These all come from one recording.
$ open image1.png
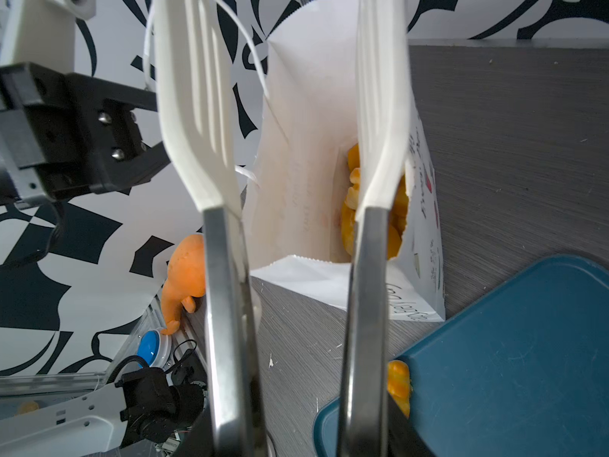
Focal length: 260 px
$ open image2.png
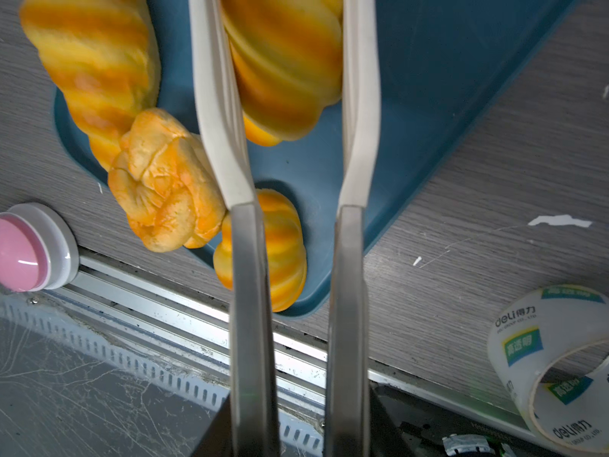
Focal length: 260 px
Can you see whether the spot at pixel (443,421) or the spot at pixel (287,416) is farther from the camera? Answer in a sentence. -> Checking the spot at pixel (443,421) against the spot at pixel (287,416), the farther from the camera turns out to be the spot at pixel (287,416).
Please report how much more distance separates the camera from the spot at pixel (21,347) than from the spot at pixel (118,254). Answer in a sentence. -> The camera's distance to the spot at pixel (21,347) is greater than its distance to the spot at pixel (118,254) by 73 mm.
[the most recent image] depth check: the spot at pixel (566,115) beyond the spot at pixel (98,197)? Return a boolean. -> False
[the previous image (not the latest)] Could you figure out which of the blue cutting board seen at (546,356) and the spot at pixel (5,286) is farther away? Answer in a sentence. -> Of the blue cutting board seen at (546,356) and the spot at pixel (5,286), the camera is farther from the spot at pixel (5,286).
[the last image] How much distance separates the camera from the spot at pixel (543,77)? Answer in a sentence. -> The spot at pixel (543,77) has a depth from the camera of 150 mm.
